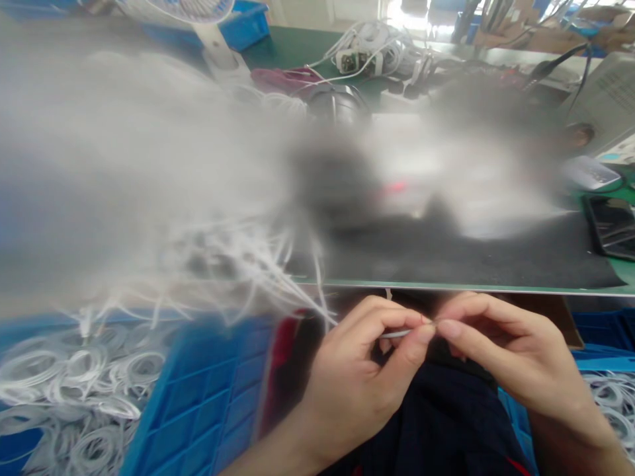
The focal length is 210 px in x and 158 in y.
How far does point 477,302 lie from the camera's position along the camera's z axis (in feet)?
0.444

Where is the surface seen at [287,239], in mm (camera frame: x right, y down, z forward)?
(-38, 2, 316)

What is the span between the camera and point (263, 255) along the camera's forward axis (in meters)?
0.306

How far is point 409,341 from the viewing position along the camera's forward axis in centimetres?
14.0

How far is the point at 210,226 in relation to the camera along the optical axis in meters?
0.332

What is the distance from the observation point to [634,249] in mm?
191

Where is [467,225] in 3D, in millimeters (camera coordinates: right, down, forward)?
(231, -27, 273)

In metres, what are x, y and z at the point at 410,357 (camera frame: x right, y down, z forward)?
(0.063, 0.112, 0.134)

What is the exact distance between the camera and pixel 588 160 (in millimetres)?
280

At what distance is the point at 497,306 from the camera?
4.97 inches

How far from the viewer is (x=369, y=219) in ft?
1.000

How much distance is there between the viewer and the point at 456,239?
0.268 metres
